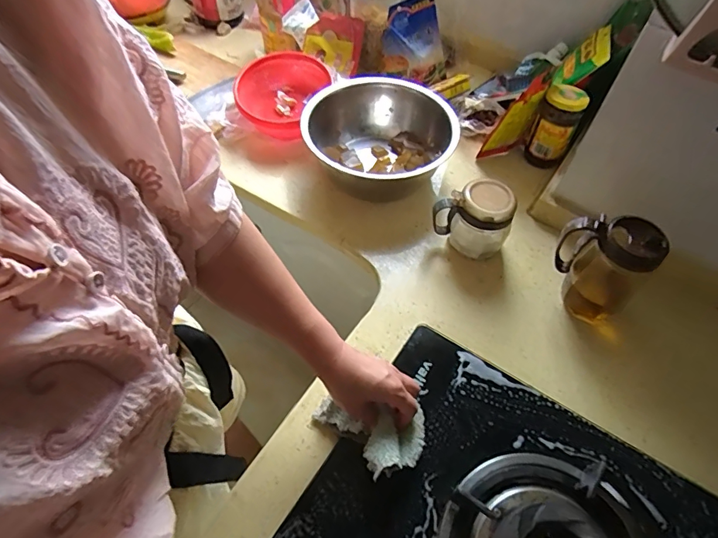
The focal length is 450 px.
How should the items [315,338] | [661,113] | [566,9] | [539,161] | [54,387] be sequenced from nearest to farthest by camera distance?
[54,387], [315,338], [661,113], [539,161], [566,9]

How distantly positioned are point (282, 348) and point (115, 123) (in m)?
1.18

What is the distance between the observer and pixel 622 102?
55.3 centimetres

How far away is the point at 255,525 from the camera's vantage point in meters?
0.47

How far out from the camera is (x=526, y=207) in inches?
29.14

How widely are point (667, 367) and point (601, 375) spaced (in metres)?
0.09

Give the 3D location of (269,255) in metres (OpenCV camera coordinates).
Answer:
(-0.086, -0.013, 0.433)

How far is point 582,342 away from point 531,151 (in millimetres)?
344

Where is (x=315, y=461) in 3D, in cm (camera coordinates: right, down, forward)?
(-4.8, 21.7, 50.7)

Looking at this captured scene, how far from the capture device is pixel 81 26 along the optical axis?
0.764 ft

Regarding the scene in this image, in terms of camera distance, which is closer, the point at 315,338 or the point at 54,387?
the point at 54,387

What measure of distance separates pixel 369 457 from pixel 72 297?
0.35 m

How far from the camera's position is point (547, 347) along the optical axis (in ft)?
1.95

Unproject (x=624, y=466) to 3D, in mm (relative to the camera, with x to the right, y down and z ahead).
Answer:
(294, 220, 499)

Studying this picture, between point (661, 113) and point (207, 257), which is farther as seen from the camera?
point (661, 113)

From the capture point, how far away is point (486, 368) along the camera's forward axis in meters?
0.57

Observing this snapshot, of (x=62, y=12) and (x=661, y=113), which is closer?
(x=62, y=12)

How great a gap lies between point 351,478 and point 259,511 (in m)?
0.10

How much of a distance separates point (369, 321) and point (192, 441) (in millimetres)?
261

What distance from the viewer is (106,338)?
220mm

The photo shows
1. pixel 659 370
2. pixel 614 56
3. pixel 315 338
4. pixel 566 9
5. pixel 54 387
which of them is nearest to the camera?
pixel 54 387

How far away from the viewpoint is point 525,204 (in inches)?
29.52

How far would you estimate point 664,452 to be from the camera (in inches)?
20.11
